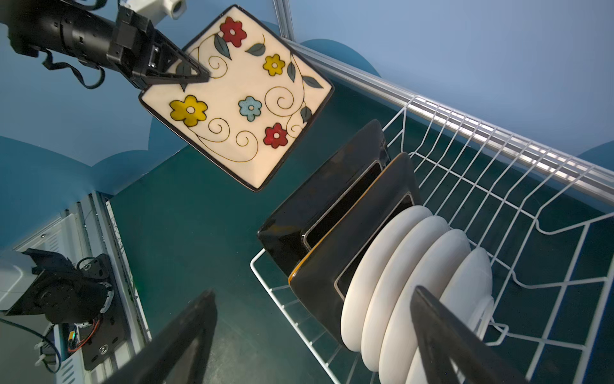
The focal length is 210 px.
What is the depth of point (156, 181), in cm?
58.8
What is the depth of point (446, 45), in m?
0.431
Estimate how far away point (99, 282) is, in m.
0.430
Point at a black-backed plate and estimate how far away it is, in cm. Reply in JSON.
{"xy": [305, 216], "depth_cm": 24.5}
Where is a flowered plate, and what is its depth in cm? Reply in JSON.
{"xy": [244, 116], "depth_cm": 32.5}
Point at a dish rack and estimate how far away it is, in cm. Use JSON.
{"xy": [551, 256], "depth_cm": 35.8}
